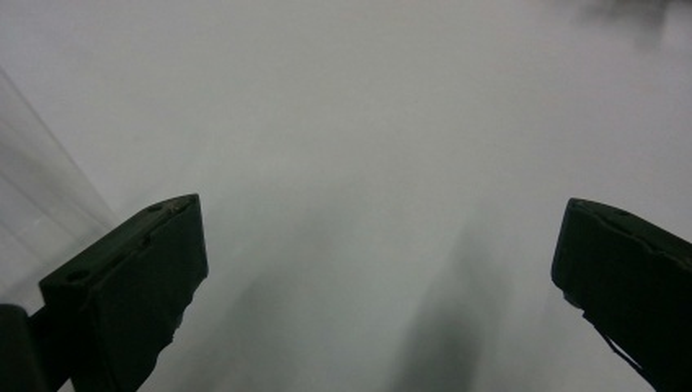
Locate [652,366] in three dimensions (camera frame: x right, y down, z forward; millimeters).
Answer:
(57, 32, 66)

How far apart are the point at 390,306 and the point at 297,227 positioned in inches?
1.63

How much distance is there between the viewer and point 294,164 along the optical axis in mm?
141

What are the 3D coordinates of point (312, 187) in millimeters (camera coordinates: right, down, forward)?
(-13, -4, 136)

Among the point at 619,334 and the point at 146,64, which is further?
the point at 146,64

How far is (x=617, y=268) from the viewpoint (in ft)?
0.23

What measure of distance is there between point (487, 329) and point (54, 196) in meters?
0.15

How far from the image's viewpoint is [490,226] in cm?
13.9

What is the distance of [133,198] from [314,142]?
70 millimetres

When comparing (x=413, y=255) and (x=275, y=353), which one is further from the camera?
(x=413, y=255)

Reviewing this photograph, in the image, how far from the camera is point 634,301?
0.07 metres

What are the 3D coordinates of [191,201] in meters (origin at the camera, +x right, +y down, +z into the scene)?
(-0.037, 0.001, 0.085)

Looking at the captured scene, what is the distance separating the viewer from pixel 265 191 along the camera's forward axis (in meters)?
0.13

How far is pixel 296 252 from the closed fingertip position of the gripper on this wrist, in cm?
3.0

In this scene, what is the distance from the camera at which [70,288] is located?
5.4 centimetres

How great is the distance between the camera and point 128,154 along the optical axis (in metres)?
0.13

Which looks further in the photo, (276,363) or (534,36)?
(534,36)

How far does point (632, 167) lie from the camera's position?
170 mm

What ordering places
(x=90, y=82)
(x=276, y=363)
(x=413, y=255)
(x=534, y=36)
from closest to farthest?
(x=276, y=363)
(x=413, y=255)
(x=90, y=82)
(x=534, y=36)

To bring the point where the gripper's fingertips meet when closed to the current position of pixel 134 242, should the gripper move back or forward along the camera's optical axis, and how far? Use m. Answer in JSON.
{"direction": "back", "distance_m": 0.047}

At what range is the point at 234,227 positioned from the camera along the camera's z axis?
122mm

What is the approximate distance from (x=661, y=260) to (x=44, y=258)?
0.508ft

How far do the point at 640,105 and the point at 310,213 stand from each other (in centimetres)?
20.3

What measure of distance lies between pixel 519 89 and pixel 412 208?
10.8 centimetres

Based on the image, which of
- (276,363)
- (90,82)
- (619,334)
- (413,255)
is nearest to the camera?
(619,334)

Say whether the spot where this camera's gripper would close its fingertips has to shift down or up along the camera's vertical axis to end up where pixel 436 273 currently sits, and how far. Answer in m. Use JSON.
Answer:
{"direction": "down", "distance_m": 0.020}

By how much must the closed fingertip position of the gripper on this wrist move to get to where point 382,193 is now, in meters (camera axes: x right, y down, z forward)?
(0.005, -0.009, 0.026)
